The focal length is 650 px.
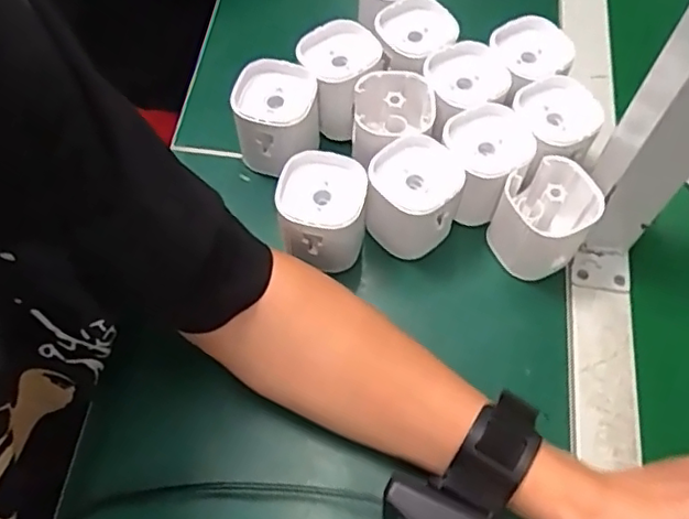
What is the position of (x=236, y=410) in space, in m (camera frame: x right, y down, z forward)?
(-0.070, 0.098, 0.422)

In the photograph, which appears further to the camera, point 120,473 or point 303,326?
point 120,473

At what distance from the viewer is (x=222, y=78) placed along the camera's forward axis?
1.975 ft

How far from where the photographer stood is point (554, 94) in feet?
1.48

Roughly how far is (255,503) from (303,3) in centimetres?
44.7

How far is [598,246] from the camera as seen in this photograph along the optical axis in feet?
1.50

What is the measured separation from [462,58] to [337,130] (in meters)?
0.10

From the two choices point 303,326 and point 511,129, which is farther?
point 511,129

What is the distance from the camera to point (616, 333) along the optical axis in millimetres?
434

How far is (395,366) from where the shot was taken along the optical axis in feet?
1.18

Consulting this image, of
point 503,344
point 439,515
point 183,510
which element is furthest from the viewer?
point 503,344

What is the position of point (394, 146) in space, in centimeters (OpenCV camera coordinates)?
(3.3, -7.4, 42.8)

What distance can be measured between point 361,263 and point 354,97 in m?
0.12

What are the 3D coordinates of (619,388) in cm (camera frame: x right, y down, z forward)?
(17.4, 8.2, 41.4)

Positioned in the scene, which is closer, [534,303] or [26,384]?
[26,384]

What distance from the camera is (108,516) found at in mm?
380

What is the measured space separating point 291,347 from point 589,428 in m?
0.20

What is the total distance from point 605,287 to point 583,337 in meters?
0.04

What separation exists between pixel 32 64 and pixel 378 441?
0.826 feet

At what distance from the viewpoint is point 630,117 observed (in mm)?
451

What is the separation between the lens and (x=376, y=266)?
458 millimetres

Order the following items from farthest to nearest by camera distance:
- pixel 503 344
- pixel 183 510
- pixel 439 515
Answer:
pixel 503 344 → pixel 183 510 → pixel 439 515

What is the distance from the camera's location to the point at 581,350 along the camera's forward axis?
42.7 cm
